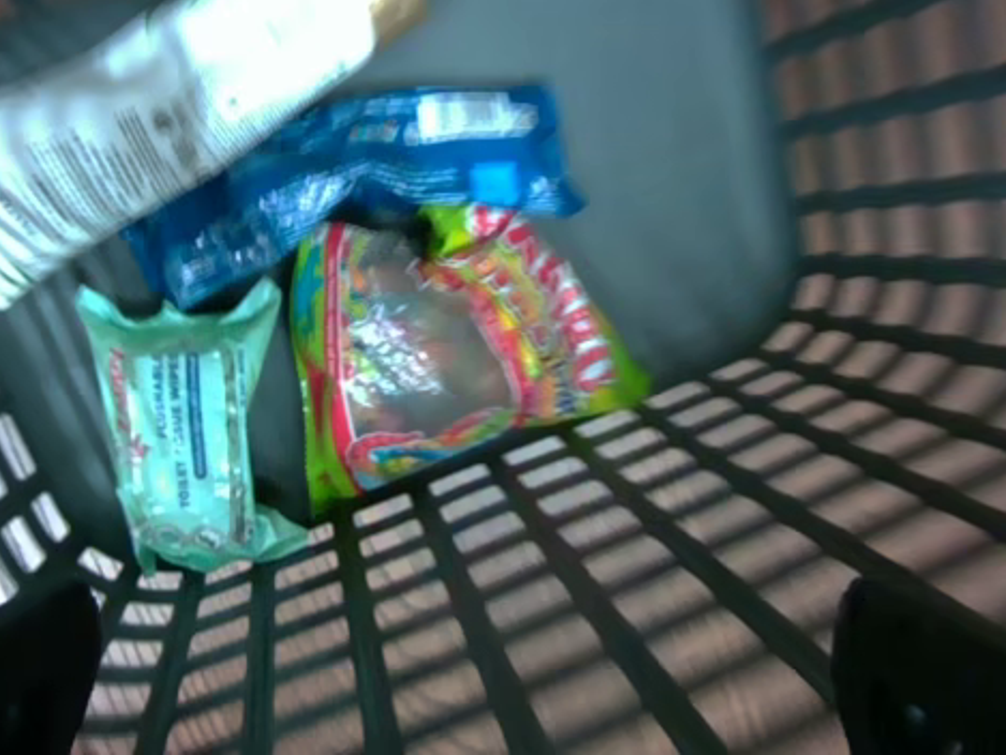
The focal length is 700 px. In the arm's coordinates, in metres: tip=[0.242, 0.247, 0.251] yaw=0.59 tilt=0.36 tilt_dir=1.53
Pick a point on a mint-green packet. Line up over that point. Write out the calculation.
Mint-green packet: at (179, 361)
Spot straight below the gripper: (349, 383)
Offset right in the picture ≈ -0.063 m
Offset up in the picture ≈ 0.008 m
Picture right, in the arm's axes = (cos(yaw), sin(yaw)) = (cos(0.59), sin(0.59)) = (0.831, 0.556)
Picture up, in the arm's axes = (-sin(yaw), cos(yaw)) = (-0.556, 0.831)
Move = offset right × picture right + offset up × picture up = -0.063 × (0.831, 0.556) + 0.008 × (-0.556, 0.831) = (-0.057, -0.028) m
Goal = tip + move = (0.242, 0.247) + (-0.057, -0.028) = (0.185, 0.219) m
Length of the move = √((-0.057)² + (-0.028)²) = 0.064 m
Lined up before the move (within 0.02 m)? 0.064 ≥ 0.02, so no
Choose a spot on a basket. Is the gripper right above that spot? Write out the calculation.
Basket: at (850, 247)
Spot straight below the gripper: (349, 383)
Offset right in the picture ≈ 0.223 m
Offset up in the picture ≈ 0.055 m
Picture right, in the arm's axes = (cos(yaw), sin(yaw)) = (cos(0.59), sin(0.59)) = (0.831, 0.556)
Picture up, in the arm's axes = (-sin(yaw), cos(yaw)) = (-0.556, 0.831)
Move = offset right × picture right + offset up × picture up = 0.223 × (0.831, 0.556) + 0.055 × (-0.556, 0.831) = (0.155, 0.170) m
Goal = tip + move = (0.242, 0.247) + (0.155, 0.170) = (0.397, 0.417) m
Length of the move = √(0.155² + 0.170²) = 0.230 m
Lined up (within 0.02 m)? 0.230 ≥ 0.02, so no
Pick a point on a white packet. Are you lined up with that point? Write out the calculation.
White packet: at (7, 176)
Spot straight below the gripper: (349, 383)
Offset right in the picture ≈ -0.117 m
Offset up in the picture ≈ 0.073 m
Picture right, in the arm's axes = (cos(yaw), sin(yaw)) = (cos(0.59), sin(0.59)) = (0.831, 0.556)
Picture up, in the arm's axes = (-sin(yaw), cos(yaw)) = (-0.556, 0.831)
Move = offset right × picture right + offset up × picture up = -0.117 × (0.831, 0.556) + 0.073 × (-0.556, 0.831) = (-0.138, -0.004) m
Goal = tip + move = (0.242, 0.247) + (-0.138, -0.004) = (0.104, 0.243) m
Length of the move = √((-0.138)² + (-0.004)²) = 0.138 m
Lined up (within 0.02 m)? 0.138 ≥ 0.02, so no
